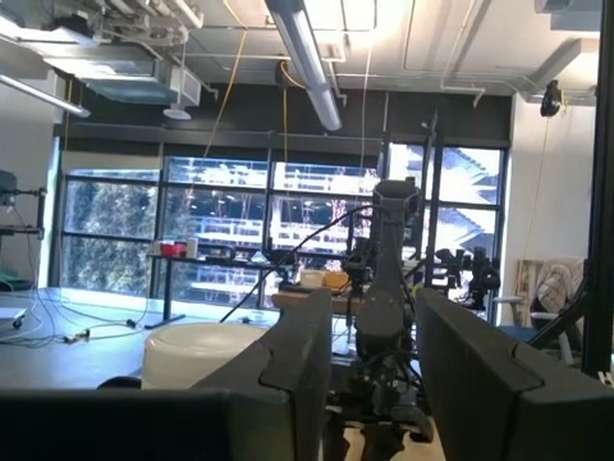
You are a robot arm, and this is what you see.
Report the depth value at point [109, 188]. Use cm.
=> 530.4 cm
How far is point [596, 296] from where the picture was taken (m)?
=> 0.661 m
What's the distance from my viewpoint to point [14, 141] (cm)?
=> 490.6 cm
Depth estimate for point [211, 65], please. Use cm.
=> 474.5 cm
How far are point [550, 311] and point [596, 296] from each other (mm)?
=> 2389 mm
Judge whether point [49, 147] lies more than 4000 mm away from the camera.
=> Yep
